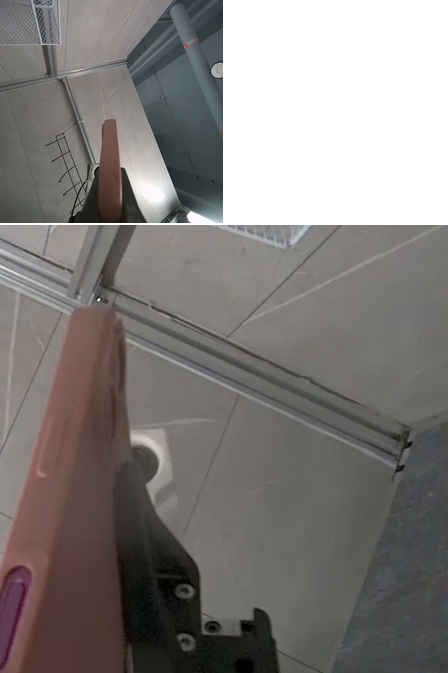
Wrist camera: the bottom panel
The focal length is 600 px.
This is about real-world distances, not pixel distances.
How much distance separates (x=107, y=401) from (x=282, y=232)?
36.2cm

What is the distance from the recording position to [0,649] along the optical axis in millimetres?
93

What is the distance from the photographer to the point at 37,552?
0.353 feet

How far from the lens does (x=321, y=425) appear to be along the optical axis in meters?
0.89

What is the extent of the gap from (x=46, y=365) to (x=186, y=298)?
0.18m

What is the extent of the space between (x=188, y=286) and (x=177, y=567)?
1.950 ft

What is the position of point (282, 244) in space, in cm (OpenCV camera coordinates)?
(3.2, -13.0, 48.8)

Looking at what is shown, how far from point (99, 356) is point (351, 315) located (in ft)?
2.02

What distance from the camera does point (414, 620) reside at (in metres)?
0.68

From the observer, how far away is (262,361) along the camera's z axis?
0.86m

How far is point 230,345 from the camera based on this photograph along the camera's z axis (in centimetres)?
84.9

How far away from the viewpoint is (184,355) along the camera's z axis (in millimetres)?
836

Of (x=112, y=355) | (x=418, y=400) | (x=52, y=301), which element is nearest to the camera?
(x=112, y=355)

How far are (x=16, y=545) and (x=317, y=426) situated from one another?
2.625 ft

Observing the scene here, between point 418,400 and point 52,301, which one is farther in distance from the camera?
point 418,400

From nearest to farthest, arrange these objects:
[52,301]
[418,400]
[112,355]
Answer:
[112,355], [52,301], [418,400]

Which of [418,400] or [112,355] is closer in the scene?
[112,355]

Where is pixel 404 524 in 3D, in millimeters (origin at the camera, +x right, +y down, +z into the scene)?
(173, 81, 773)

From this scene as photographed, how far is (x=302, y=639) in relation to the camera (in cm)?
82.8

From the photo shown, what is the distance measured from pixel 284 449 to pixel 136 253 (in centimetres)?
30.4

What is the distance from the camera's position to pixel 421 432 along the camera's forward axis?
0.84 metres

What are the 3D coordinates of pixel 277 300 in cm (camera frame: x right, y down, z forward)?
(4.6, -14.7, 75.3)
